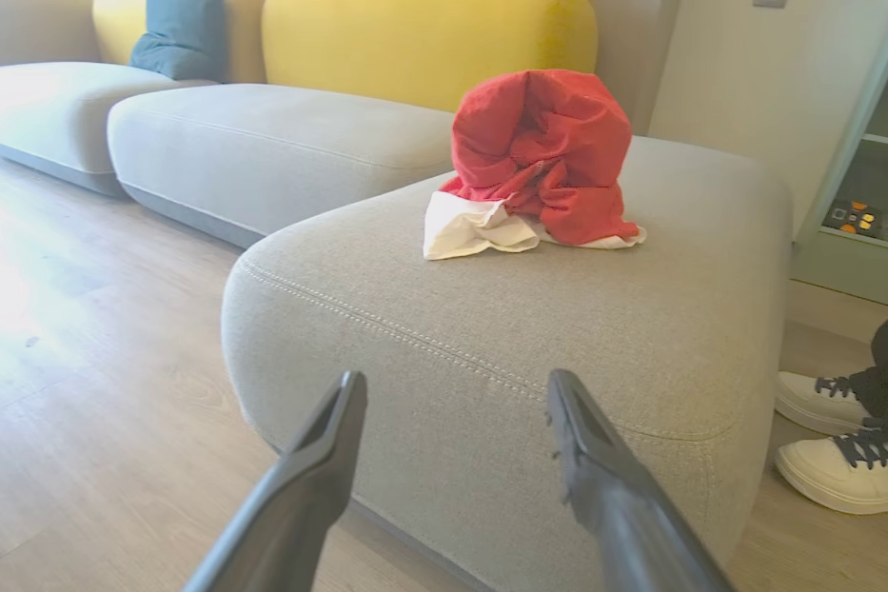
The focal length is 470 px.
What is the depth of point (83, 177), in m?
1.48
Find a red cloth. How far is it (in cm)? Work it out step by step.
Location: (542, 136)
Edge pixels: (454, 164), (625, 152)
Size in the image = √((625 − 454)² + (164 − 152)²) = 171 px
Real size ≈ 17.3 cm
Distance from the camera = focal length × real size ÷ size in the image = 470 × 17.3 ÷ 171 = 47.5 cm
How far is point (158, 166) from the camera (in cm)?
124.7
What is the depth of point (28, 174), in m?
1.71
